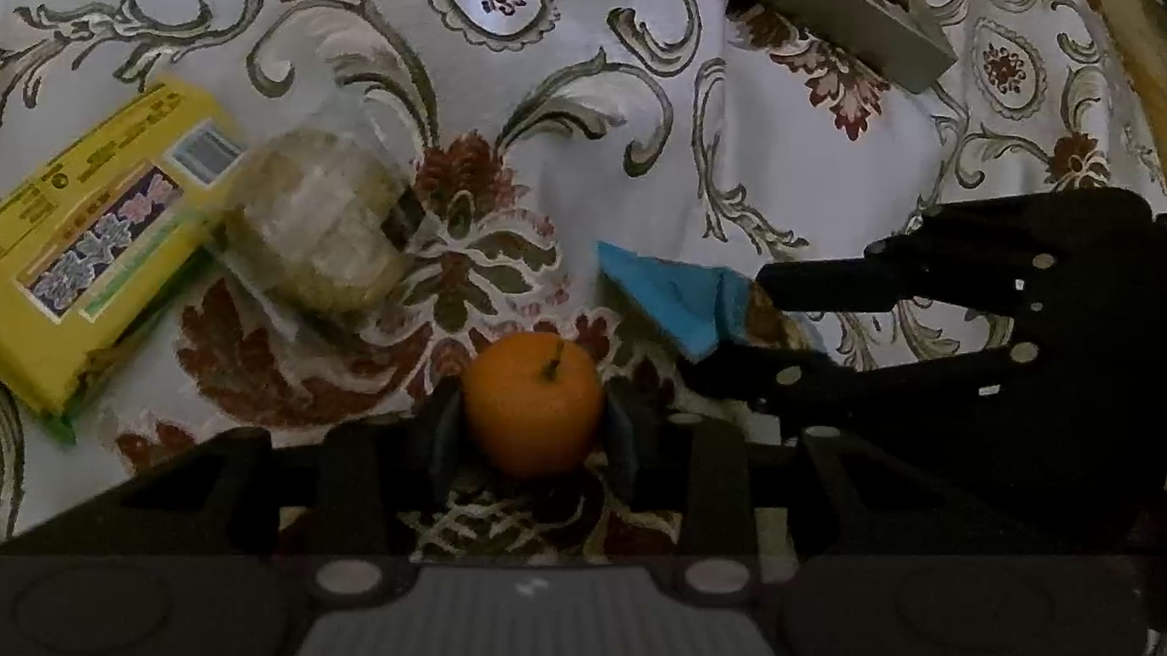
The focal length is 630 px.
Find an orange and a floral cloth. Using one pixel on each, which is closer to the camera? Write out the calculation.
Orange: at (531, 389), depth ≈ 13.9 cm
Floral cloth: at (564, 91), depth ≈ 21.7 cm
Compare the depths: 13.9 < 21.7
Closer: orange
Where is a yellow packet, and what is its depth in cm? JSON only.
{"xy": [46, 290], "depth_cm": 11.1}
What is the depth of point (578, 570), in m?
0.06
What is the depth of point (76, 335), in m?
0.11
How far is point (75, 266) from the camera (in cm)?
11.9
